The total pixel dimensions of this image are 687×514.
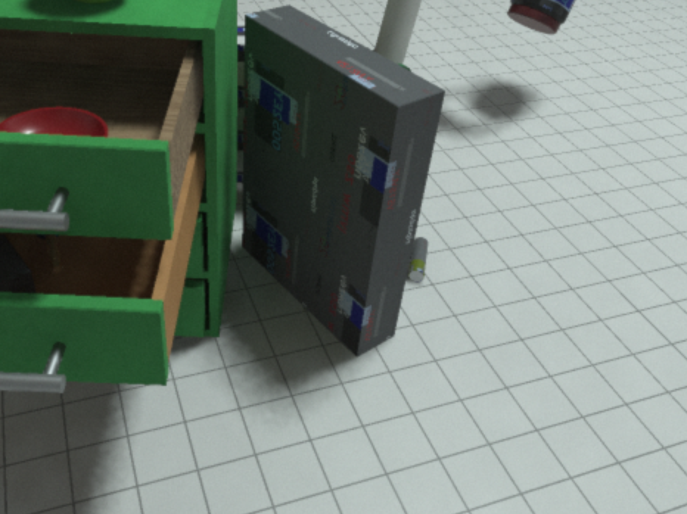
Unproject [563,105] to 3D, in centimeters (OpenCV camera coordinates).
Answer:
(37.9, -26.2, 123.4)

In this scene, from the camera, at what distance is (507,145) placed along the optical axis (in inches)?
43.81

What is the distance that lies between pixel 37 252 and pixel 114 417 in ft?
0.615

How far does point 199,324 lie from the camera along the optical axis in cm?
71.7

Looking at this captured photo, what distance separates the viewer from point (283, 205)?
0.747 m

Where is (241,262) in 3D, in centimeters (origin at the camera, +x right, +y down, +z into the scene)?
(-12.3, 0.7, 84.0)

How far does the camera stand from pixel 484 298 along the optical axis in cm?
83.7

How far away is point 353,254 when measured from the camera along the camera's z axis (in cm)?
67.9

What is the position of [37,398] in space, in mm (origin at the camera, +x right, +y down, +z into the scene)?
(-293, 136, 663)

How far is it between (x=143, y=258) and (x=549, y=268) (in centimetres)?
52.9

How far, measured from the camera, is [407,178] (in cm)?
62.0

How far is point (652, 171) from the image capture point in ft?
3.581

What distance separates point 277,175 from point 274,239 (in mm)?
86

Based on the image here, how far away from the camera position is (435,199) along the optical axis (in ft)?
3.217

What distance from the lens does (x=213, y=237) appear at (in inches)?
25.91

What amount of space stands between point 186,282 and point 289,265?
0.447 feet

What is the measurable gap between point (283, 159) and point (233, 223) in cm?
20.7
